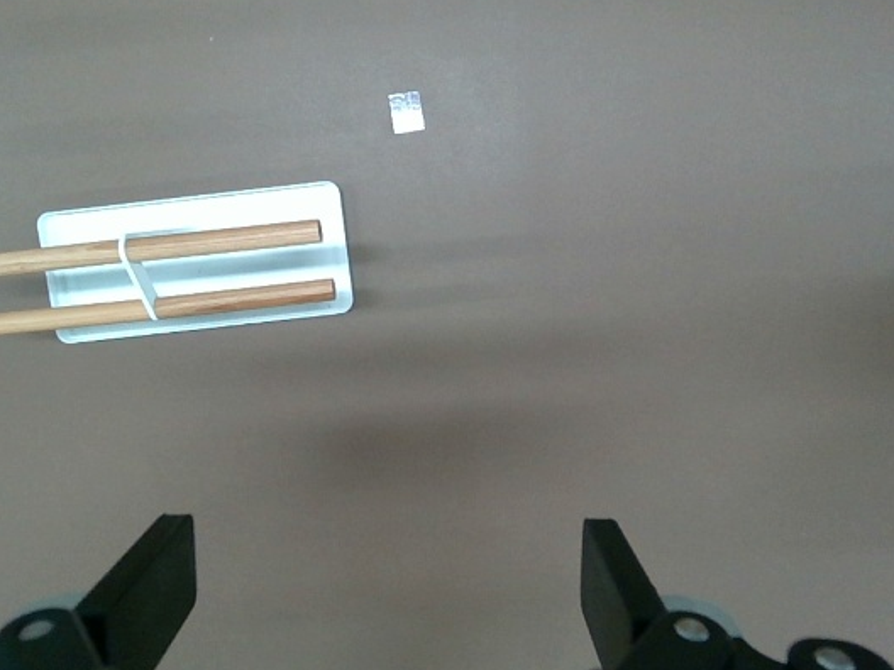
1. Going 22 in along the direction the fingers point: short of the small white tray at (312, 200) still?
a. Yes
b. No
b
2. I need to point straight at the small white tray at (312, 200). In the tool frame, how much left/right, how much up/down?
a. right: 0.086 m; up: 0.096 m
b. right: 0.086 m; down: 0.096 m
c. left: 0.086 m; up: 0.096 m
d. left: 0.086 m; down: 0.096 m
c
